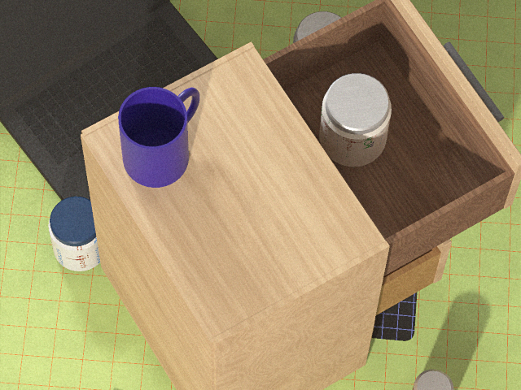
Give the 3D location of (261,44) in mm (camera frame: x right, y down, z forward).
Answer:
(2, -227, 2967)

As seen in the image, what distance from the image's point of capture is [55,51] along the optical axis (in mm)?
2911

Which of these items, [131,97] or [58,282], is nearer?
[131,97]

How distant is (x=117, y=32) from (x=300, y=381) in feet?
2.094

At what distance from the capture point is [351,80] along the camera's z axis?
97.89 inches

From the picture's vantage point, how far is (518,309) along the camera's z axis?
2804 mm

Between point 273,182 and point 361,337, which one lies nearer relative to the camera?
point 273,182

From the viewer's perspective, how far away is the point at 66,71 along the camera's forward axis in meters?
2.929

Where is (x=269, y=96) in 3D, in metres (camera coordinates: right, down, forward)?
(0.012, -0.122, 2.439)

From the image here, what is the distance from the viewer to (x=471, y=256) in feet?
9.301

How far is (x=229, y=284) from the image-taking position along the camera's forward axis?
2338 mm

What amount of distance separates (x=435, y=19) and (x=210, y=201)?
2.433ft

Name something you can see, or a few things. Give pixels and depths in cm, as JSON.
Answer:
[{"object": "jar", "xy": [74, 234], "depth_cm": 272.5}]

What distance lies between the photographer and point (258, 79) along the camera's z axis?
8.031ft

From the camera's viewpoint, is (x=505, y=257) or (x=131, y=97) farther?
(x=505, y=257)

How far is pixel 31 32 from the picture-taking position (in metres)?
2.878

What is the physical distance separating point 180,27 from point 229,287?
2.385ft

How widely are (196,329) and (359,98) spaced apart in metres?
0.367
